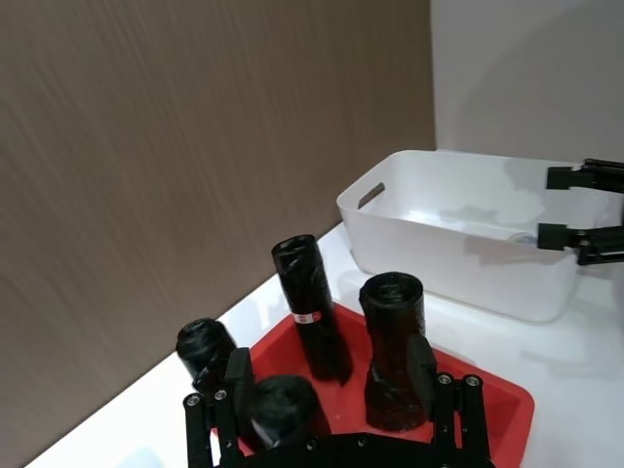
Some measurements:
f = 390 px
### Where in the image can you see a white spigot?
no white spigot in view

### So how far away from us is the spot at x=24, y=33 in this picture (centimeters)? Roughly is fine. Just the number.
34

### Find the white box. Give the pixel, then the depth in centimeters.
x=458, y=245, 43 centimetres

